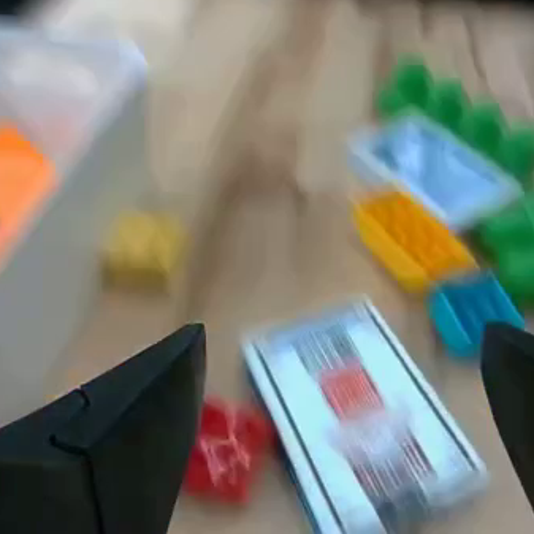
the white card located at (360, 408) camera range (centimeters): 20.9
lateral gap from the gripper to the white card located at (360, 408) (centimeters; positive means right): 1.4
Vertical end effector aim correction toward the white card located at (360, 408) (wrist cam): down
